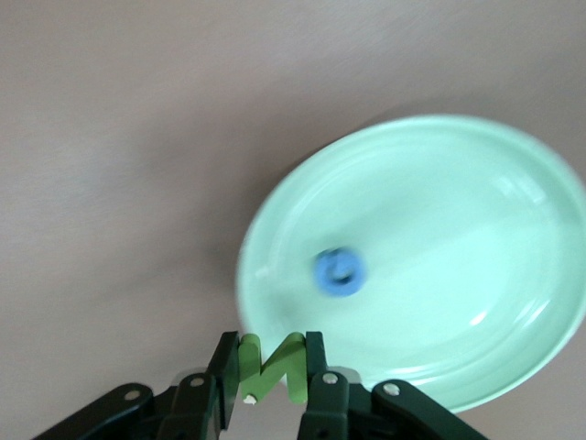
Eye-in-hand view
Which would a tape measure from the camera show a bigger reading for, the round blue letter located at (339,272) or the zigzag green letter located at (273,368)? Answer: the round blue letter
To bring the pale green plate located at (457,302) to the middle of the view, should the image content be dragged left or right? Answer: left
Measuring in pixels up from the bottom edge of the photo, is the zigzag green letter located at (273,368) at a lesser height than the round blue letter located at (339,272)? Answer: yes
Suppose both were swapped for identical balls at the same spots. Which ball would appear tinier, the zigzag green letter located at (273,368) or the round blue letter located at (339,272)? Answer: the round blue letter
